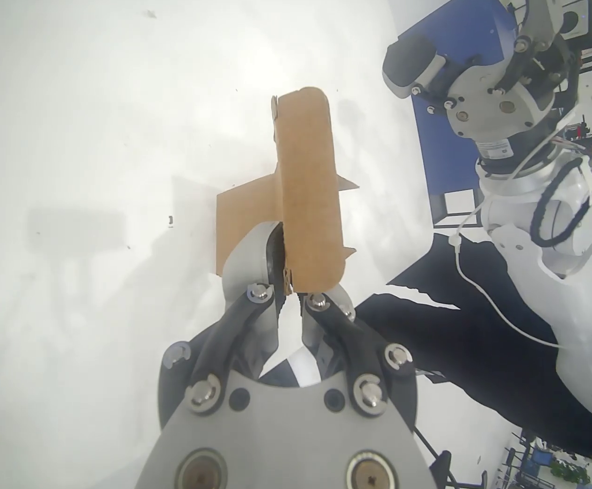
Prompt: Camera distance of the carton?
Response: 9.2 cm

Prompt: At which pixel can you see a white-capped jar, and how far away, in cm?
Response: not in the image

